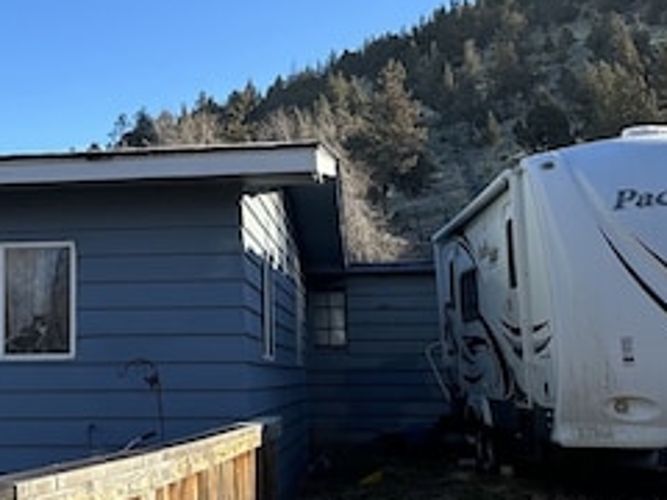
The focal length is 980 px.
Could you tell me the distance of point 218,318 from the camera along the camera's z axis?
7.31 metres

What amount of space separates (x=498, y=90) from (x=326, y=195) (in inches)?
1207

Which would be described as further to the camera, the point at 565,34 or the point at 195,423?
the point at 565,34

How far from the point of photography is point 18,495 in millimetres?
2262

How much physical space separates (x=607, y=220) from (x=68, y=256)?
389cm

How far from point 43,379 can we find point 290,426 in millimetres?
3492

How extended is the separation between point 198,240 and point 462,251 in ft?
13.9

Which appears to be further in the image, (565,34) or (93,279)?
(565,34)

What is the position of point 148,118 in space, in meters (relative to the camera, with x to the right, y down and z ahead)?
(-6.67, -4.74, 35.13)

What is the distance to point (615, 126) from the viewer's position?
29.6 metres

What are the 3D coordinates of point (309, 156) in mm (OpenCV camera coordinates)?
(-195, -658, 7186)

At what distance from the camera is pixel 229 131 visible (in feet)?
101

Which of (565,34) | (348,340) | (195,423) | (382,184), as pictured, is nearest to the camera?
(195,423)

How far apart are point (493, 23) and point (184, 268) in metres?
41.2

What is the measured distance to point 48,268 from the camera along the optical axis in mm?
7333

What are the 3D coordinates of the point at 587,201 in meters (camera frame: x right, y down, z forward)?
(1.75, -0.33, 7.50)

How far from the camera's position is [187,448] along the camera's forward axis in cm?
417

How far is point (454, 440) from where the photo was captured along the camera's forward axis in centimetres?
1199

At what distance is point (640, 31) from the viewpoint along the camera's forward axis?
43.5 m

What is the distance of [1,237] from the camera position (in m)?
7.33

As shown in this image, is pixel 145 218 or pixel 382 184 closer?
pixel 145 218

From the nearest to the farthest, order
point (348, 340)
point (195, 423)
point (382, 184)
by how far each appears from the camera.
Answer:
point (195, 423) < point (348, 340) < point (382, 184)

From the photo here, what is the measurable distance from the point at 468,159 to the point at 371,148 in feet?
14.0
